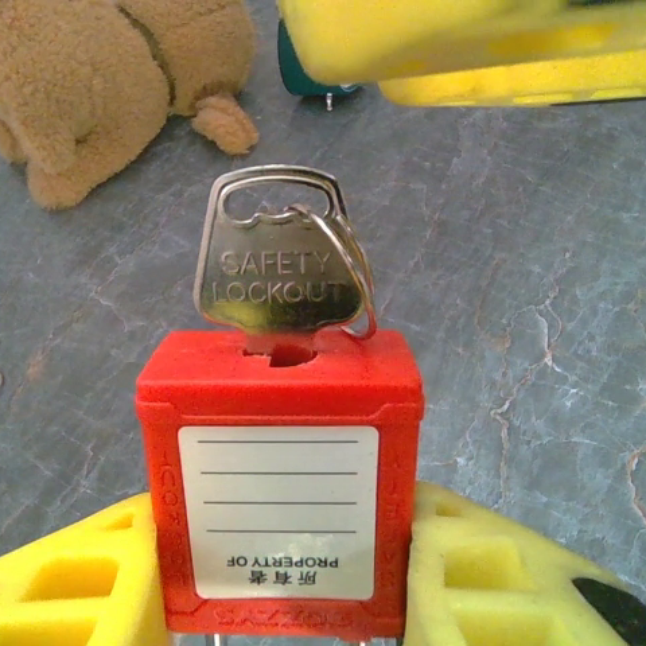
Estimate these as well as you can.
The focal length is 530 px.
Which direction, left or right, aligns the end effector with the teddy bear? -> left
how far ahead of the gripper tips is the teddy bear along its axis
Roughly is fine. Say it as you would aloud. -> thirty-two centimetres
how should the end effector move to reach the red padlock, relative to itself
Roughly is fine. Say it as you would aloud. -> zero centimetres to the left, then two centimetres up, then two centimetres back
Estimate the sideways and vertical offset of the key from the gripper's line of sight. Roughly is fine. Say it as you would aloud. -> zero centimetres to the left, then five centimetres up
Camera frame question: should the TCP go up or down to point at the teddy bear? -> up
